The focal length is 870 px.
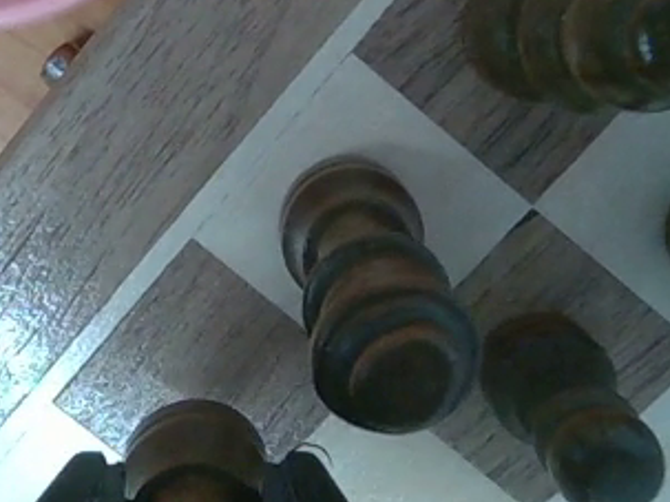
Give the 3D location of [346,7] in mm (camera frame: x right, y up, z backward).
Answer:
(1, 29, -105)

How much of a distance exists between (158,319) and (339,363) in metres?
0.052

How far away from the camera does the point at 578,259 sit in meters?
0.115

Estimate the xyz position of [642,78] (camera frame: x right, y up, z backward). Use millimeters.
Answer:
(23, 13, -70)

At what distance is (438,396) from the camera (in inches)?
2.66

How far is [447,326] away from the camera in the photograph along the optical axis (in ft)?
0.222

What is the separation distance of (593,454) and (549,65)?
3.9 cm

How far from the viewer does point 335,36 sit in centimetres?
10.6

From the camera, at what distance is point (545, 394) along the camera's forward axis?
10.3 centimetres

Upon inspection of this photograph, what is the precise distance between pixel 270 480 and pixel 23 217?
5.0cm

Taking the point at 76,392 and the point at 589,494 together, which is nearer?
the point at 589,494

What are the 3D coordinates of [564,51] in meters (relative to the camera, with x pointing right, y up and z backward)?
(0.019, 0.017, -0.077)

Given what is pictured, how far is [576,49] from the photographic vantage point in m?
0.075

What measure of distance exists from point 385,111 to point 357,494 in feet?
0.172

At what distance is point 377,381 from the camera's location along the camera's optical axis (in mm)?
67

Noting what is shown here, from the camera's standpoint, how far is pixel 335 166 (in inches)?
4.20

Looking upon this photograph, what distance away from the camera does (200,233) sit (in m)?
0.111

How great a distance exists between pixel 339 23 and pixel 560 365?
0.048 meters

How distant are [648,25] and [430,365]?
3.0 centimetres

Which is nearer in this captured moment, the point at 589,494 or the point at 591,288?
the point at 589,494
